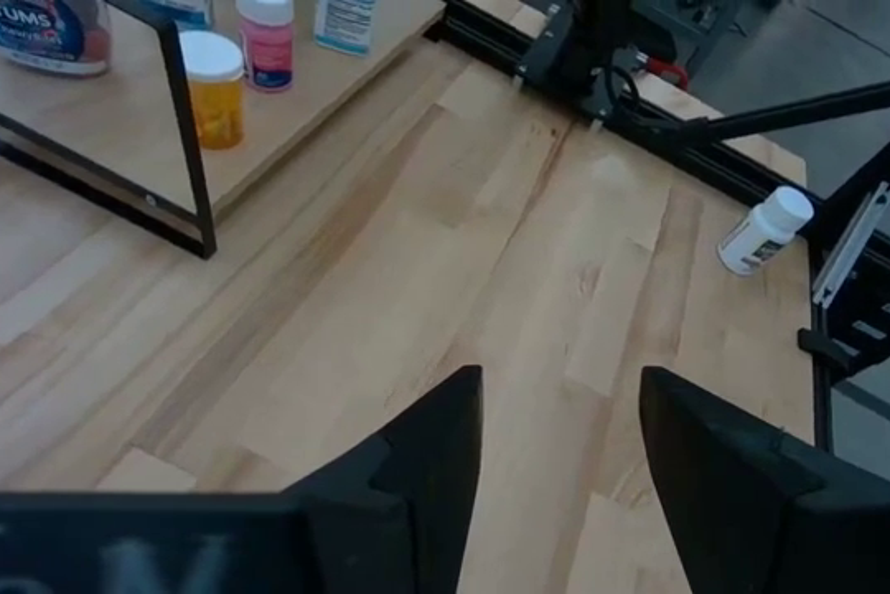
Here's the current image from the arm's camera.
Moving the pink bottle near (257, 35) over to the white bottle near (782, 215) requires a horizontal shift in the frame to the right.
In distance from the camera, the white bottle near (782, 215) compared with the cap near (213, 60) is farther.
Horizontal move in the image needed to bring the cap near (213, 60) to the white bottle near (782, 215): right.
